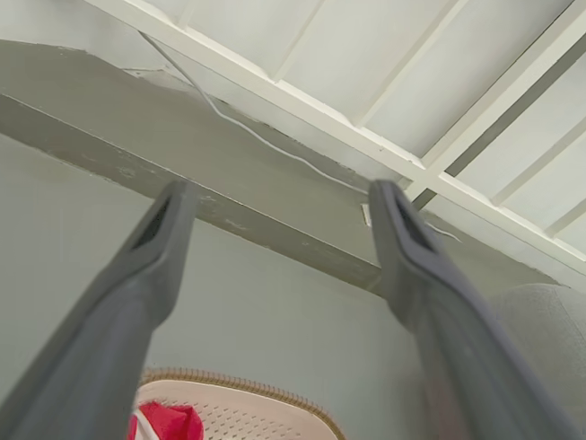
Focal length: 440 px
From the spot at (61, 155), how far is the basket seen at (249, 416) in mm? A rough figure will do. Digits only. 512
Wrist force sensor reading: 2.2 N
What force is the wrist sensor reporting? The wrist sensor is reporting a force of 2.2 N.
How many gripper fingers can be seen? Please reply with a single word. Two
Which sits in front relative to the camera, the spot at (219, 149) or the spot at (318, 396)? spot at (318, 396)
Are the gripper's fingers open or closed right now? The gripper's fingers are open, with a wide gap between them.
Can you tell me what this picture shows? An upward view past two grey gripper fingers shows a plain wall, a white slatted ceiling with a loose cable, and a pale perforated basket with something red in it.
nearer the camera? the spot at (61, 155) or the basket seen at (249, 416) basket seen at (249, 416)
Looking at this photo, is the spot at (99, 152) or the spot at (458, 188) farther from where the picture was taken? spot at (458, 188)
